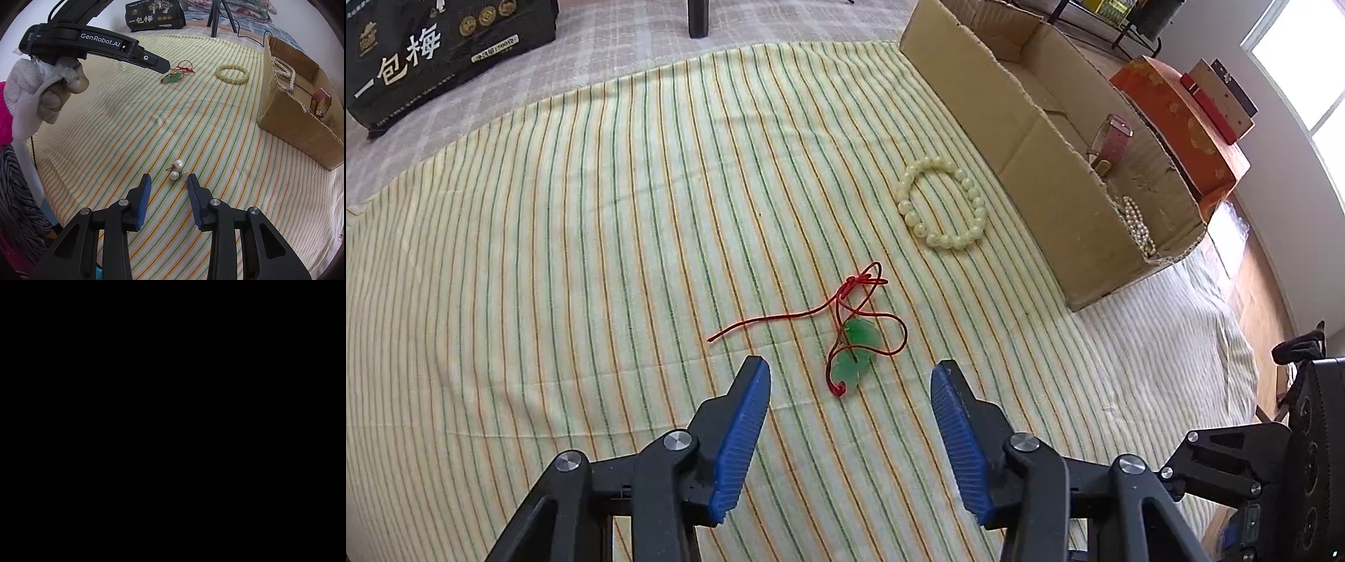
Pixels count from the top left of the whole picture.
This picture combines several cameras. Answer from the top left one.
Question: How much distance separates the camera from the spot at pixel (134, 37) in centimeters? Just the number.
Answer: 33.1

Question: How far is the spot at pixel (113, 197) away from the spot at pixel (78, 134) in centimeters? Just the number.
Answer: 12.0

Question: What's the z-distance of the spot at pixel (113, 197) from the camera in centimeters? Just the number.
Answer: 12.4

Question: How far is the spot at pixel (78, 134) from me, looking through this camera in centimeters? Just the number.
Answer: 17.3

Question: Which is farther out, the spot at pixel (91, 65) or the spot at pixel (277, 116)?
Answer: spot at pixel (91, 65)

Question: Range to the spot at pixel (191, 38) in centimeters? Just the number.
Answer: 27.0

